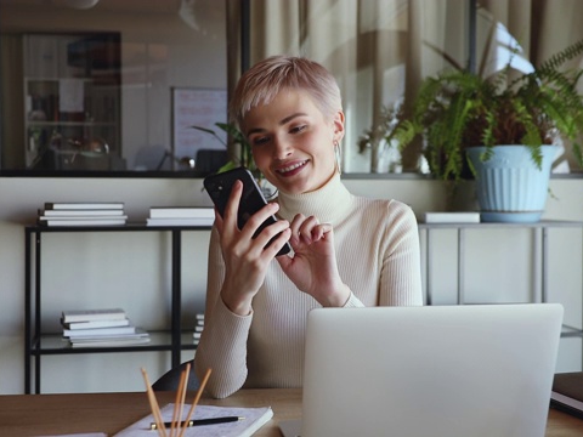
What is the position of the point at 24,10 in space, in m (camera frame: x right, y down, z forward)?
(-1.08, -0.84, 3.66)

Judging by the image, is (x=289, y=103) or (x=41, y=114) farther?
(x=41, y=114)

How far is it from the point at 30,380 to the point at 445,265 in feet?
5.84

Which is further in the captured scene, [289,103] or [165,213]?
[165,213]

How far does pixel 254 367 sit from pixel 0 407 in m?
0.58

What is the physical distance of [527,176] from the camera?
11.6ft

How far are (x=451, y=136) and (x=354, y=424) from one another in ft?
8.21

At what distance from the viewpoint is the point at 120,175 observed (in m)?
3.68

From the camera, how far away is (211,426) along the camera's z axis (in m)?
1.47

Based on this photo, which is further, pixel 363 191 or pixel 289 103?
pixel 363 191

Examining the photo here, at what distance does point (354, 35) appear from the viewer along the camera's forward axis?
3.89 m

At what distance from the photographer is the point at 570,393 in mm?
1624

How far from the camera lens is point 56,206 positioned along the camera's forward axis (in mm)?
3364

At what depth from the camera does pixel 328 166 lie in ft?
6.81

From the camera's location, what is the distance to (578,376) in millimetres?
1747

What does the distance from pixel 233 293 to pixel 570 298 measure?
2692 mm

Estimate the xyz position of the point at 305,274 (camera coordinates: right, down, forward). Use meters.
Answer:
(0.03, 0.11, 1.82)

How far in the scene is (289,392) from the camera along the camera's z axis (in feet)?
5.72

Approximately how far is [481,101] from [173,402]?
92.0 inches

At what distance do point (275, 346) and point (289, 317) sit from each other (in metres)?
0.07

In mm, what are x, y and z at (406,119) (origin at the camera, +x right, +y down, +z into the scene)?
(495, -426, 3873)
